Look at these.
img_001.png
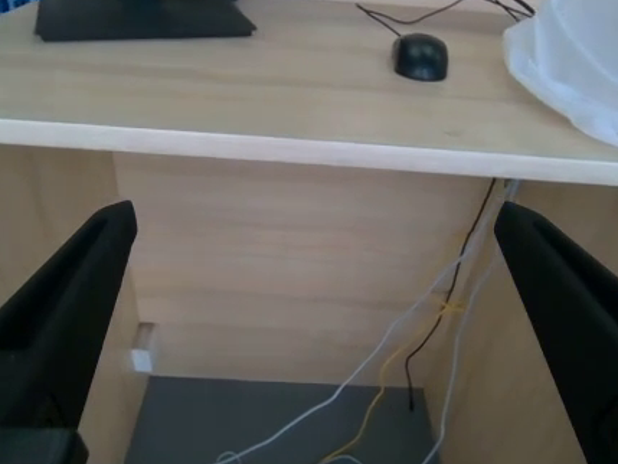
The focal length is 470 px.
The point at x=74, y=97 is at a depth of 357 millimetres.
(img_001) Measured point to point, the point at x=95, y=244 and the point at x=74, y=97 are 303 millimetres apart.
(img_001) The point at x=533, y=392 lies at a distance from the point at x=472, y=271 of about 267 millimetres.
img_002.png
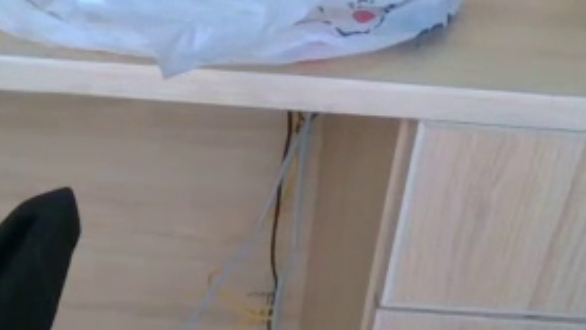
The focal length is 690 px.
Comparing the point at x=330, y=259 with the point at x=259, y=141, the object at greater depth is the point at x=259, y=141.
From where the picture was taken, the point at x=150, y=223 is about 934 millimetres away.
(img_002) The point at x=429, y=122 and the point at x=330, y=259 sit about 305 millimetres from each other.
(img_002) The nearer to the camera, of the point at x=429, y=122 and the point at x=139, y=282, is the point at x=429, y=122.
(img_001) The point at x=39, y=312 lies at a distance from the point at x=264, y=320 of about 1012 millimetres.
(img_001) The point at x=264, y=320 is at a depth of 1082 millimetres.
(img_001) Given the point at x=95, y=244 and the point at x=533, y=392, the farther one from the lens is the point at x=533, y=392.
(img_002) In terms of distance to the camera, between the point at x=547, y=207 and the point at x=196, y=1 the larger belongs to the point at x=547, y=207.
